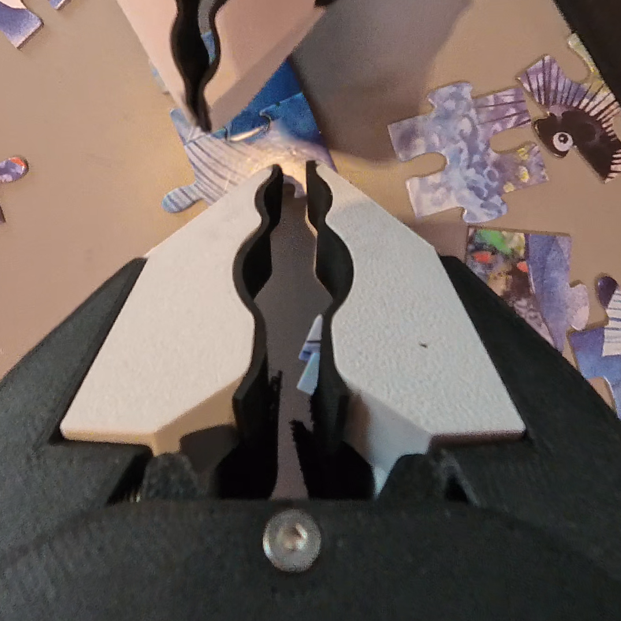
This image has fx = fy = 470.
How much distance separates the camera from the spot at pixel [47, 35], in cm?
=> ~15.2 cm
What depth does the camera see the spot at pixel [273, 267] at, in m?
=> ~0.164 m
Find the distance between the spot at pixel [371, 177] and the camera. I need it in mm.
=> ~157 mm
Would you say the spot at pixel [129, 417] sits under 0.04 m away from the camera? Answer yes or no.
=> no
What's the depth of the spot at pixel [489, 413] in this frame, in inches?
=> ~2.8 in
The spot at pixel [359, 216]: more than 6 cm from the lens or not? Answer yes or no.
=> yes
